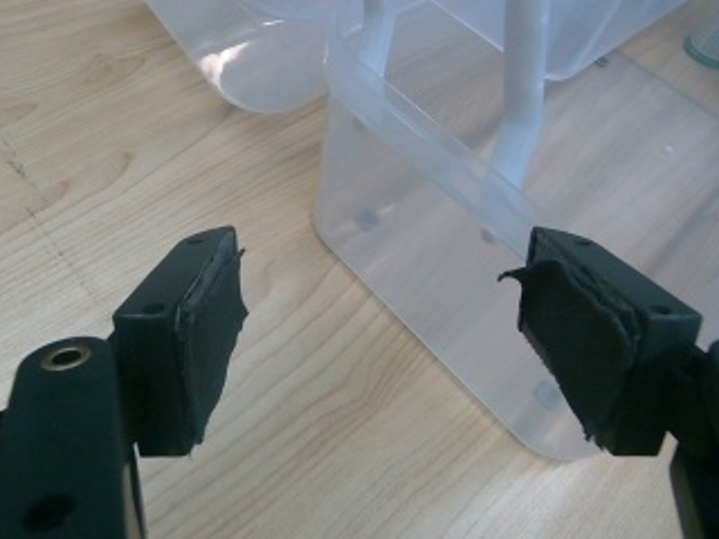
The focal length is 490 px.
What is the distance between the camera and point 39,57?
0.895 ft

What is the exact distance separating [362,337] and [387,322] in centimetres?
1.5

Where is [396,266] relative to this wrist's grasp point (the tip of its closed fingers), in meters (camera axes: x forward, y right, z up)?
(0.099, 0.013, -0.003)

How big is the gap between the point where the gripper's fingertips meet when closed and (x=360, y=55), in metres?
0.08

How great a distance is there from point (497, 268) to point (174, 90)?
21.6 cm

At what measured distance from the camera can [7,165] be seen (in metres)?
0.23

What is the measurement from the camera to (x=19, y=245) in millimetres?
213

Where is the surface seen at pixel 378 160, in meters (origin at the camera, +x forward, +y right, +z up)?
(0.181, 0.007, 0.040)

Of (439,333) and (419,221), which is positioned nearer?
(419,221)

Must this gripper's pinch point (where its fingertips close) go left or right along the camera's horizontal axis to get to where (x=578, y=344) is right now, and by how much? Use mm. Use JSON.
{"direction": "right", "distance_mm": 37}

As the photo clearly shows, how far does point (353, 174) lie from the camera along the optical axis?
0.639 feet

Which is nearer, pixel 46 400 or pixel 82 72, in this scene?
pixel 46 400

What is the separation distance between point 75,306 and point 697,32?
1.639ft

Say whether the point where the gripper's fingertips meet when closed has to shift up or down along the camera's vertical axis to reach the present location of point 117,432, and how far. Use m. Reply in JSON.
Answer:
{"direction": "down", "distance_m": 0.024}

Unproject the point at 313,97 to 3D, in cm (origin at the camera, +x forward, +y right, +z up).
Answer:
(29.5, -2.8, 10.4)

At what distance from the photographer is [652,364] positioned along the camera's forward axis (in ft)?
0.24

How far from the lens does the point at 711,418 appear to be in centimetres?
6.6

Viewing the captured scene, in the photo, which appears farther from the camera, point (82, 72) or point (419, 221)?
point (82, 72)

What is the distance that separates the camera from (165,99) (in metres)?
0.27

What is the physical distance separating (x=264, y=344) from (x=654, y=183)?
0.26 meters

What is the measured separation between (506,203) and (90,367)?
112 mm

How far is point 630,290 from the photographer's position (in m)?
0.08

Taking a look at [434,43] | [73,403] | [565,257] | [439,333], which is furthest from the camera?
[434,43]

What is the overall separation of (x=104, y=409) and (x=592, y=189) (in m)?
0.30

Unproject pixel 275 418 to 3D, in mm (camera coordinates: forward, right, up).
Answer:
(195, -34, -60)

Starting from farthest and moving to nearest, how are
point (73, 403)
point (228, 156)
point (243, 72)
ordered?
1. point (243, 72)
2. point (228, 156)
3. point (73, 403)

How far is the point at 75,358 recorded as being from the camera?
2.77 inches
